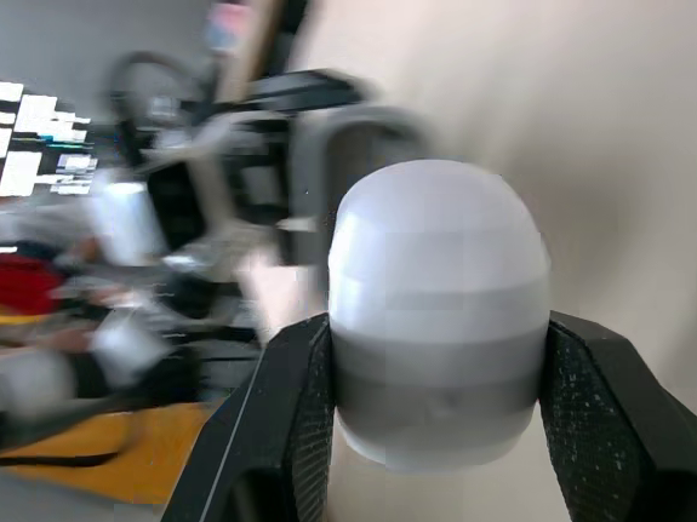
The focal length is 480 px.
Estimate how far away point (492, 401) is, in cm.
8.3
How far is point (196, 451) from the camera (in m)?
0.062
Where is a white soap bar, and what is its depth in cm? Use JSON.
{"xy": [434, 291], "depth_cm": 7.8}
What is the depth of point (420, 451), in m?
0.088
